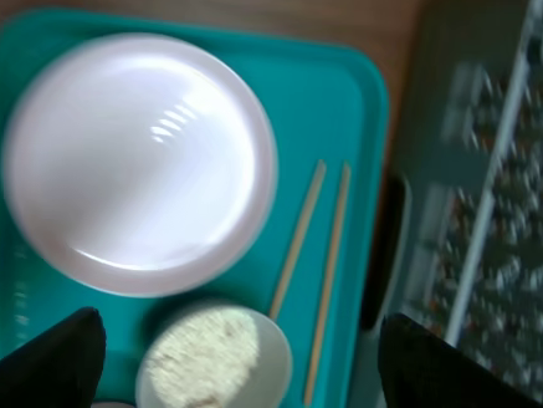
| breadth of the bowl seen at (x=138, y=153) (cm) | 20 |
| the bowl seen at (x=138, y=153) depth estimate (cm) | 30 |
